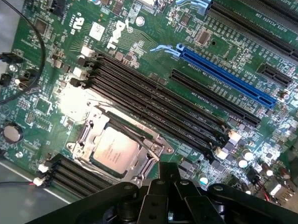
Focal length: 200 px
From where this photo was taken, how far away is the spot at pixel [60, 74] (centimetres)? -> 20 cm
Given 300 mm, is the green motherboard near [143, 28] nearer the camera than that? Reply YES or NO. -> YES
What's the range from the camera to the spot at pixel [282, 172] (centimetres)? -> 18 cm
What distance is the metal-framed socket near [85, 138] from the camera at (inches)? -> 8 in
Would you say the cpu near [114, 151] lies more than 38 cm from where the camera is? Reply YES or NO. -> NO
